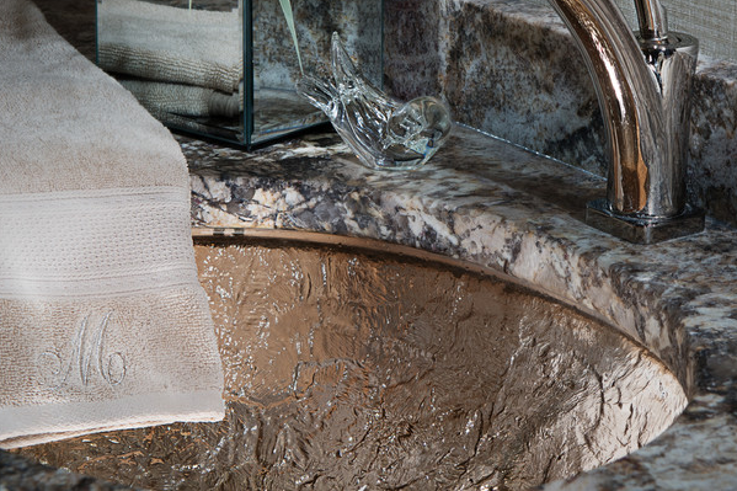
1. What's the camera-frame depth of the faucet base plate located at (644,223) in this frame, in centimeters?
Looks like 100.2 cm.
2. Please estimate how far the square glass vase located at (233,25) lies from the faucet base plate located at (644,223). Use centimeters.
About 25.0 cm.
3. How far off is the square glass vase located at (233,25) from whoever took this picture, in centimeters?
Around 107.6 cm.
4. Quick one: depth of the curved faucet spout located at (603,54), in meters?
Roughly 0.980 m from the viewpoint.
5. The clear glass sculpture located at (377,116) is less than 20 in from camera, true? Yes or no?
No
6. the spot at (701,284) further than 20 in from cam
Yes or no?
Yes
